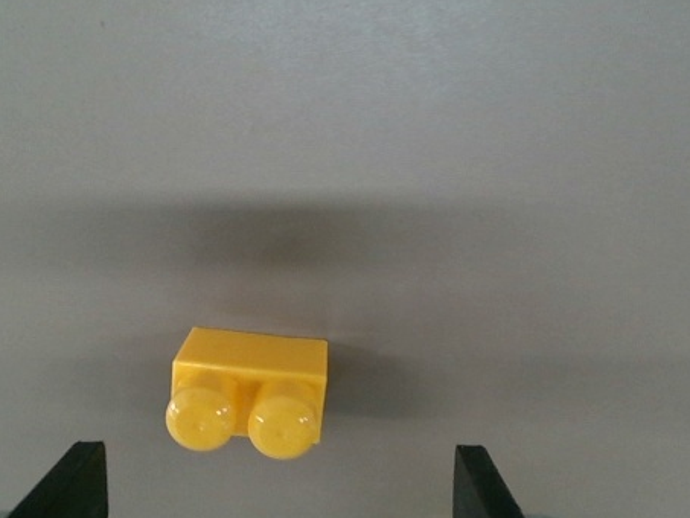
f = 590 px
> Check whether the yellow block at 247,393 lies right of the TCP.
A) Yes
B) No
B) No
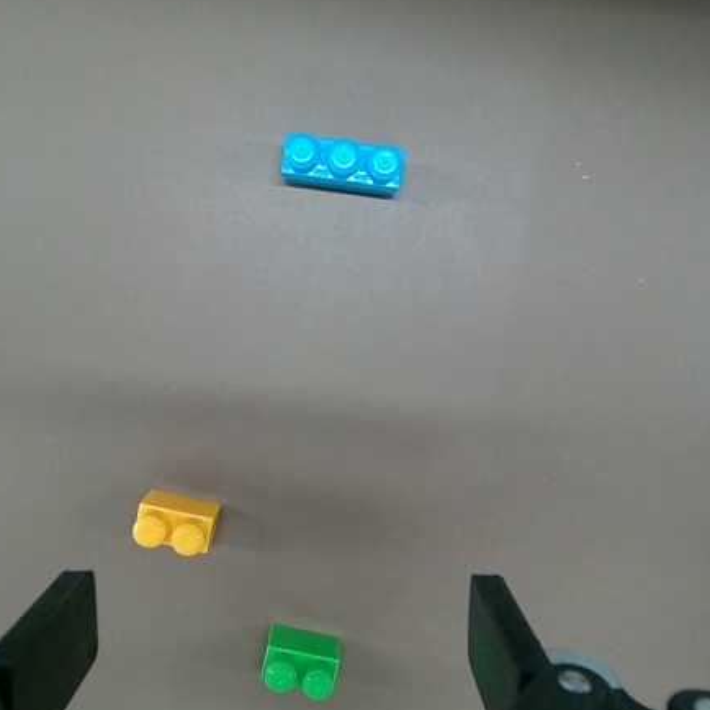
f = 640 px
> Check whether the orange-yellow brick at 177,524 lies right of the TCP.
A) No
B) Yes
A) No
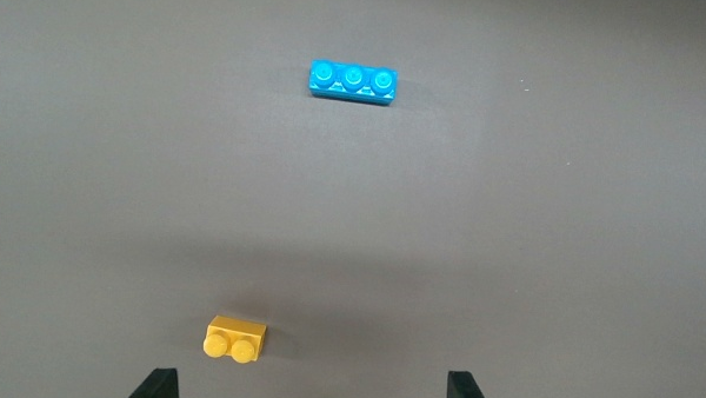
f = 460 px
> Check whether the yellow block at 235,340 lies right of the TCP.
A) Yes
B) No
B) No
